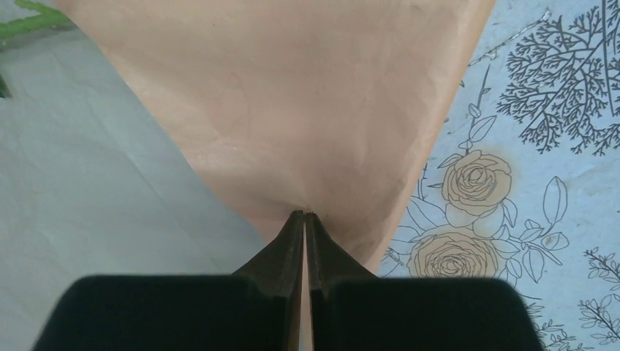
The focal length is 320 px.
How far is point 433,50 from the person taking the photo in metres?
0.106

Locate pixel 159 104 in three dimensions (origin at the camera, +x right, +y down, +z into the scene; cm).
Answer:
(-6.7, -3.3, 13.8)

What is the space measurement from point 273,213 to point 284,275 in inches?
2.97

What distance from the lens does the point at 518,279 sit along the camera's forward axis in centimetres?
13.9

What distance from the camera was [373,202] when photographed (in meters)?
0.134

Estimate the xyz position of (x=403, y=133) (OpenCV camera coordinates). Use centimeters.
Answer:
(3.5, -1.7, 12.0)

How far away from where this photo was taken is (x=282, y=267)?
83 mm

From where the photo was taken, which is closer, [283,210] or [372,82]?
[372,82]

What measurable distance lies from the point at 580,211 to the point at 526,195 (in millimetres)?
21

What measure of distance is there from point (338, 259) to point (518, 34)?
0.097 meters

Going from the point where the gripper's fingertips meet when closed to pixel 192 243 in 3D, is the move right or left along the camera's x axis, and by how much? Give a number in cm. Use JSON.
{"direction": "left", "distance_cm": 6.4}

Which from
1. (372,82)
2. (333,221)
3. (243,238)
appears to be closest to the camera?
(372,82)

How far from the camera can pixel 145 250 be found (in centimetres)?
18.4

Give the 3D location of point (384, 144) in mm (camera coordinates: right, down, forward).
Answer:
(28, -13, 123)

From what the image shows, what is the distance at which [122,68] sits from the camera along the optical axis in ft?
0.434

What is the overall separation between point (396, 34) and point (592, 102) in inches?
2.85

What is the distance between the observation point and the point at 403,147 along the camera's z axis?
0.398 ft

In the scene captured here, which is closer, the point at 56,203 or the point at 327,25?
the point at 327,25

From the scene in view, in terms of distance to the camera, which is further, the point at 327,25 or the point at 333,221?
the point at 333,221

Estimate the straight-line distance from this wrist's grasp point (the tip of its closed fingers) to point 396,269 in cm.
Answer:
5.0

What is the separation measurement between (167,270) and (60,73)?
0.383 ft

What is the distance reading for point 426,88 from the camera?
112 millimetres

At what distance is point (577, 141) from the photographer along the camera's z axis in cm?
11.4

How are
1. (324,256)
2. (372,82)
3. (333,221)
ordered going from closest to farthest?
1. (324,256)
2. (372,82)
3. (333,221)

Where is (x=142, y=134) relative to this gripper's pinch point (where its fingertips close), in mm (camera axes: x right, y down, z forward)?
(-80, -40, 3)

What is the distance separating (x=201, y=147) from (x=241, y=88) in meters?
0.034

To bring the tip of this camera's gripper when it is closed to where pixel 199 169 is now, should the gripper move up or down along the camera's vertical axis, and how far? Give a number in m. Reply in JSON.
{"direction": "up", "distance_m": 0.023}
